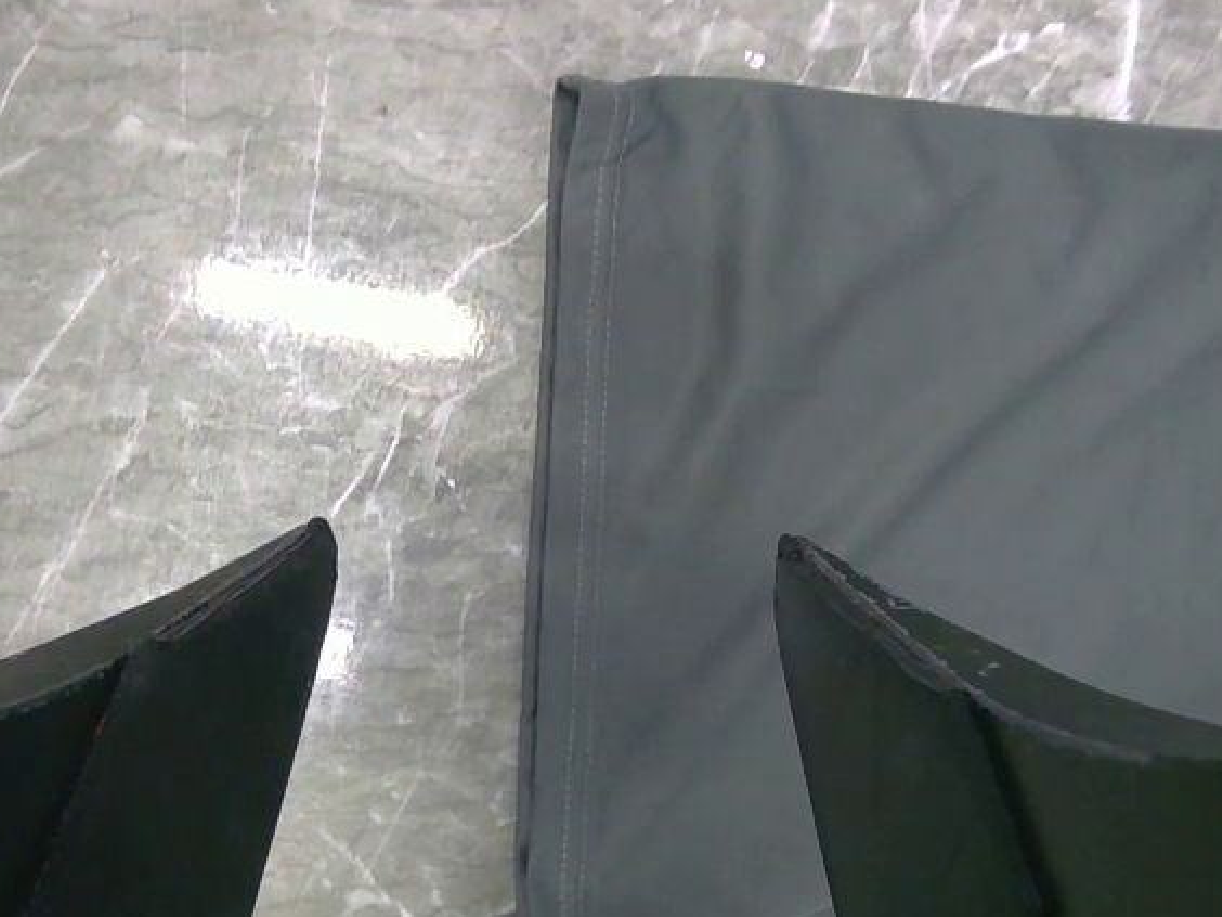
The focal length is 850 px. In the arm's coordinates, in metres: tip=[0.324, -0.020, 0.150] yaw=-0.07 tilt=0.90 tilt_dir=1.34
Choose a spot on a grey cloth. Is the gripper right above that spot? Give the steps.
Grey cloth: at (963, 347)
Where the gripper would land: (491, 505)
Error right in the image: about 0.171 m
Error up in the image: about 0.058 m
Image right, in the arm's axes = (cos(yaw), sin(yaw)) = (cos(-0.07), sin(-0.07)) = (0.998, -0.070)
Image up, in the arm's axes = (-sin(yaw), cos(yaw)) = (0.070, 0.998)
Move = error right * image right + error up * image up = 0.171 * (0.998, -0.070) + 0.058 * (0.070, 0.998) = (0.175, 0.046) m
New position = tip + move = (0.324, -0.020) + (0.175, 0.046) = (0.499, 0.026) m
Distance to move = sqrt(0.175^2 + 0.046^2) = 0.181 m
Lined up (within 0.02 m)? 0.181 >= 0.02, so no
